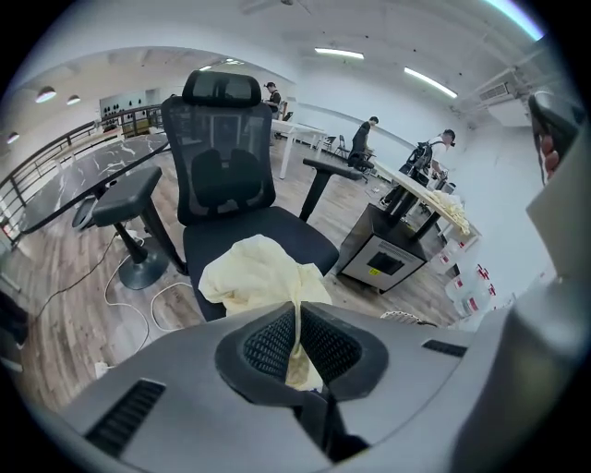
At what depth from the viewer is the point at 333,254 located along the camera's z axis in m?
0.56

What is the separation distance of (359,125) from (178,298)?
603.5 cm

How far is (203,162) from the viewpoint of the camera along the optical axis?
1.710ft

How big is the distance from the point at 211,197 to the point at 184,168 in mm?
182

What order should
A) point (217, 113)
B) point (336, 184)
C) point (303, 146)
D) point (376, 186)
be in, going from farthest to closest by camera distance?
1. point (303, 146)
2. point (376, 186)
3. point (336, 184)
4. point (217, 113)

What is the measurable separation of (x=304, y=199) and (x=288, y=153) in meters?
0.74

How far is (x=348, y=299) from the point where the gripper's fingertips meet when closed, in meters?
1.08

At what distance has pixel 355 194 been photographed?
2562 mm

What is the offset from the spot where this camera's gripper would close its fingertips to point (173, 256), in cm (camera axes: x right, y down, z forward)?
(-40.8, 2.5, 25.9)

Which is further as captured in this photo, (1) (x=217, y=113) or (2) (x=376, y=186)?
(2) (x=376, y=186)

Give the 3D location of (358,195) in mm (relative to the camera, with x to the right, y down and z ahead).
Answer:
(1277, -747, 2580)

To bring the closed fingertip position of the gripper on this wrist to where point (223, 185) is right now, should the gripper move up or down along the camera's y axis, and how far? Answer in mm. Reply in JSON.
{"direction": "up", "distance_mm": 284}

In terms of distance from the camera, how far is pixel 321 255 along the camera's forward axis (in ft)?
1.75

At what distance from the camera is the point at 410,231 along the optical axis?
904 millimetres

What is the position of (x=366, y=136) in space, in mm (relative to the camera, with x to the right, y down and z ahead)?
(1835, -2484, 2922)

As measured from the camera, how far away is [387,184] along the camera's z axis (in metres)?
4.04

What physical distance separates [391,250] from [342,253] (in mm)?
491

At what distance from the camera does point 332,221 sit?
170.3 cm

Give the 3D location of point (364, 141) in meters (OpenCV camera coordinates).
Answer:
(1.764, -2.311, 2.943)

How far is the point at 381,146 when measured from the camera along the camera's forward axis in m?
3.90

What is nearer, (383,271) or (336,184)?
(383,271)

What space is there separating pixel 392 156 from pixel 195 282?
582.6 centimetres

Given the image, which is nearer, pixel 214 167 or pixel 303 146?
pixel 214 167

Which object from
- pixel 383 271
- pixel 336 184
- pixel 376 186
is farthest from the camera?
pixel 376 186

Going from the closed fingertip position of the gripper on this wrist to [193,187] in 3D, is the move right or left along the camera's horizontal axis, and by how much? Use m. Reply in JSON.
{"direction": "left", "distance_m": 0.463}

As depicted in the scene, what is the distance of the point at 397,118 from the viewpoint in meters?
3.08

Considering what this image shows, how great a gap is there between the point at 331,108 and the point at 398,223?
17.448ft
